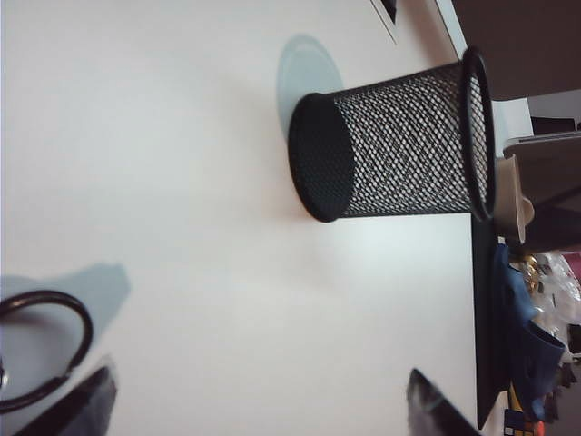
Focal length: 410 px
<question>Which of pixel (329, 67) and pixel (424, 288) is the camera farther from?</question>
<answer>Pixel (424, 288).</answer>
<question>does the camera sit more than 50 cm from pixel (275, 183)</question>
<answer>Nope.</answer>
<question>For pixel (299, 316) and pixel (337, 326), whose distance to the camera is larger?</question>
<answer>Pixel (337, 326).</answer>
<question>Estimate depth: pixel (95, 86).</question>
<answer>14.1 cm.</answer>
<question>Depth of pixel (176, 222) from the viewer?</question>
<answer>16.7 cm.</answer>
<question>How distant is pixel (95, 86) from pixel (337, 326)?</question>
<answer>20.5 cm.</answer>
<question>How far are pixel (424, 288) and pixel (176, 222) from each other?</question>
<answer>35.1 cm.</answer>
